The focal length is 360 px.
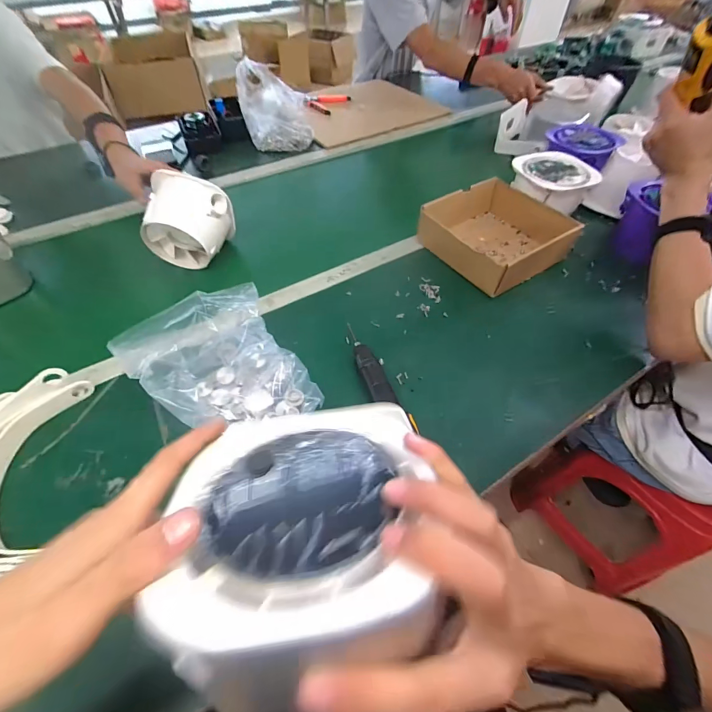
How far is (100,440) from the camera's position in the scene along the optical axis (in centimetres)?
44.6

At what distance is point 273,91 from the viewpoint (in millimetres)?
888

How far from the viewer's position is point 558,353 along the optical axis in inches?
20.94

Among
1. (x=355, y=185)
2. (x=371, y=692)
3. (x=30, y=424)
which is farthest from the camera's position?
(x=355, y=185)

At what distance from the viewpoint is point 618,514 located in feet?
3.27

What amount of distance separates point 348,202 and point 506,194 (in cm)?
56.8

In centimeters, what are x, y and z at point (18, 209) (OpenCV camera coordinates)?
(-84.3, -36.7, 89.6)

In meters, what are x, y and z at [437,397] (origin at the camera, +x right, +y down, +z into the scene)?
(0.108, 0.056, 0.480)

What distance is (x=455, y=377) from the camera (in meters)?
0.49

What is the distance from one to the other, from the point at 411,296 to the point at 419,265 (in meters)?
0.08

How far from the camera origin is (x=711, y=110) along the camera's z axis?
43.2 centimetres

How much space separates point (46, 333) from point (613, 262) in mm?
1049

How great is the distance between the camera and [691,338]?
442 mm

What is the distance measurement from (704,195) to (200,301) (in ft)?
2.03

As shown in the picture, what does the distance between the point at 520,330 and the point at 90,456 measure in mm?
605

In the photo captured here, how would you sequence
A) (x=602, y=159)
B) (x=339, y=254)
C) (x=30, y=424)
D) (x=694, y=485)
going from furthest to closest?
(x=339, y=254) → (x=602, y=159) → (x=694, y=485) → (x=30, y=424)

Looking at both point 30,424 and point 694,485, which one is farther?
point 694,485

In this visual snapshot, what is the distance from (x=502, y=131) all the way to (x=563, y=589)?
3.306 feet

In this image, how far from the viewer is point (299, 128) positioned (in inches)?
37.45

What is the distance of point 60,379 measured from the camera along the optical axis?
45.4 centimetres

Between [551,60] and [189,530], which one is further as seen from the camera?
[551,60]

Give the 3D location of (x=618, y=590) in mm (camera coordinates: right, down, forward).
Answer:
(629, 563, 862)

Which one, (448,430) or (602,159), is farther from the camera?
(602,159)
